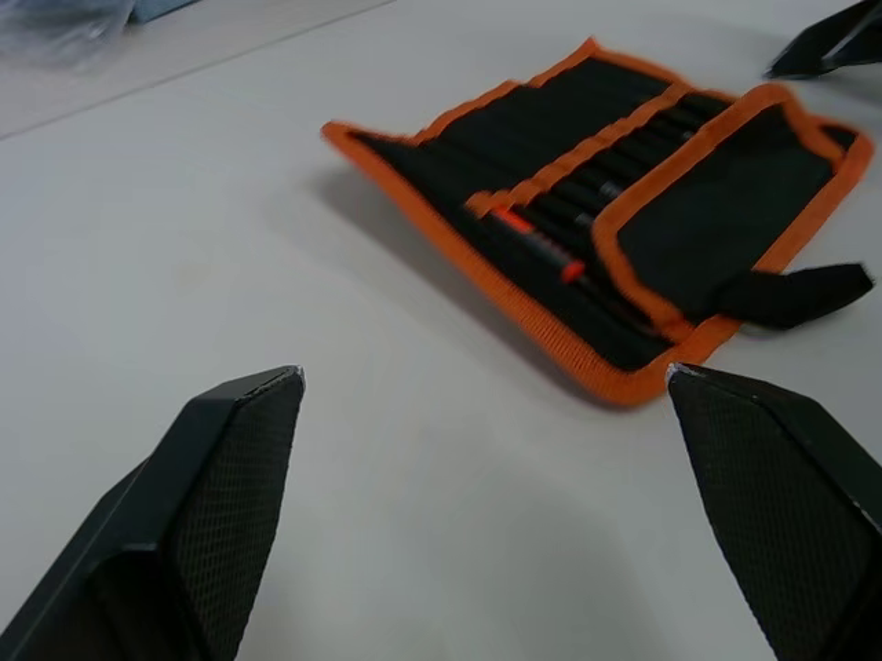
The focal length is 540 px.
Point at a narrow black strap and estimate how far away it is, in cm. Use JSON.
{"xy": [766, 299], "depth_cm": 18.6}
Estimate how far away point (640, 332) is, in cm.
18.3
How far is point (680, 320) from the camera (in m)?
0.187
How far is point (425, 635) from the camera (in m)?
0.115
